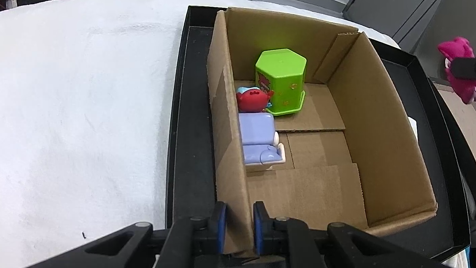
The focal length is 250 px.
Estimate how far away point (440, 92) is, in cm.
48.1
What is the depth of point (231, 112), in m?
0.157
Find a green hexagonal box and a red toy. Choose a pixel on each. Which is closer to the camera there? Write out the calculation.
Green hexagonal box: at (279, 68), depth ≈ 23.0 cm
Red toy: at (253, 99), depth ≈ 20.7 cm
Depths: 20.7 < 23.0
Closer: red toy
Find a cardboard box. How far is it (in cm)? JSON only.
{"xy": [354, 166], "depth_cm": 25.5}
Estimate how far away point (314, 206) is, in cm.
23.0
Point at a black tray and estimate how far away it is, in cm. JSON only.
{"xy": [439, 238], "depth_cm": 27.2}
